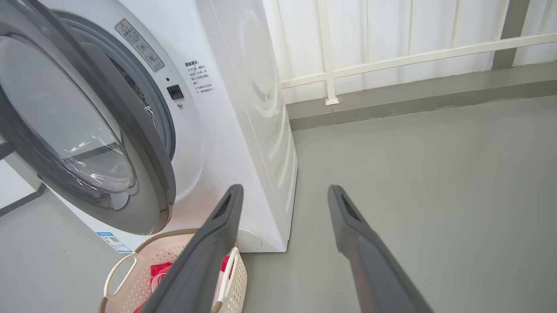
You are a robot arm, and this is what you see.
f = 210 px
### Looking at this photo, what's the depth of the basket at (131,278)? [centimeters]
47.1

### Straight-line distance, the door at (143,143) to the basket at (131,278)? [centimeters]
39.7

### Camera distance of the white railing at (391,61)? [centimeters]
97.6

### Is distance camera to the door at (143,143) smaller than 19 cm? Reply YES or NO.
NO

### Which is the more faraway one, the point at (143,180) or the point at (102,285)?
point at (102,285)

